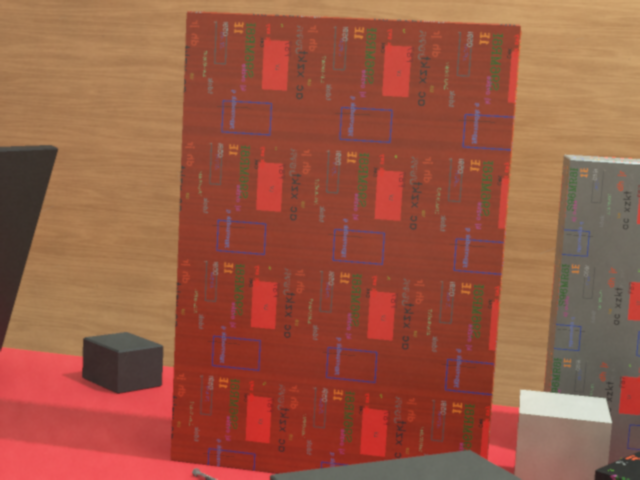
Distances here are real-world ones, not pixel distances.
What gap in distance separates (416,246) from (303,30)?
0.145m

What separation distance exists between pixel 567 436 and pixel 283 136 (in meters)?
0.249

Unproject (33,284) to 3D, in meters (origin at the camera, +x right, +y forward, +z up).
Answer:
(-0.322, 1.190, -0.050)

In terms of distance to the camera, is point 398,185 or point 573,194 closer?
point 398,185

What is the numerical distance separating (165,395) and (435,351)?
272 mm

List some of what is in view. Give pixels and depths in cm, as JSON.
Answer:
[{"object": "cube", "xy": [561, 436], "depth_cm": 63.9}, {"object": "block", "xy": [122, 362], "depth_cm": 82.0}]

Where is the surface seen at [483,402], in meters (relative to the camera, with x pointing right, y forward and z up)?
(0.098, 0.638, -0.098)

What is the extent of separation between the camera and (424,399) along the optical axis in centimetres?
64.4

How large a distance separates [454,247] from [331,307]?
0.275ft

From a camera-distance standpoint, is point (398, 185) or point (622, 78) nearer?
point (398, 185)

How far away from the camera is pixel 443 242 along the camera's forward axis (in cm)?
63.0

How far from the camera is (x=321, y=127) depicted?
2.086 feet

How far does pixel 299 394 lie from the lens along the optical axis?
65.9 centimetres

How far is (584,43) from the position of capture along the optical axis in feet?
3.354

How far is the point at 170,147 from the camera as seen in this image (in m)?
1.133

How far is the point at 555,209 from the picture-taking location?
3.436 ft

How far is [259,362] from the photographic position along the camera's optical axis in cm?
66.2

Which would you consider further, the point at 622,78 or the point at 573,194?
the point at 622,78
